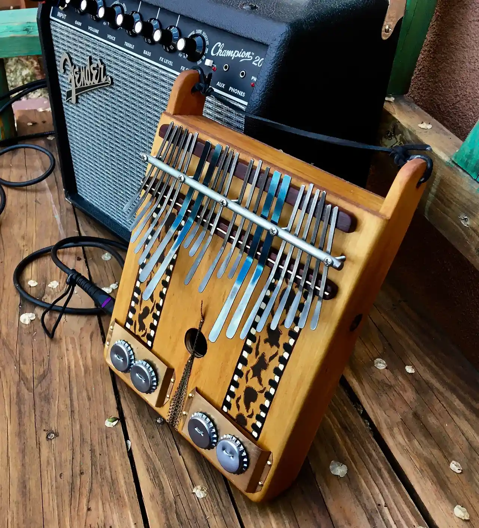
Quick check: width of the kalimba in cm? Approximately 24.1cm.
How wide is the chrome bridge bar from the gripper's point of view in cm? My estimate is 0.8cm.
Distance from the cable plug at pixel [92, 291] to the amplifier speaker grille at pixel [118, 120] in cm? It's about 21.9cm.
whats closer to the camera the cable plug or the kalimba Looks like the kalimba.
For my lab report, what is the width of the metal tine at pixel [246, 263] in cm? About 0.7cm across.
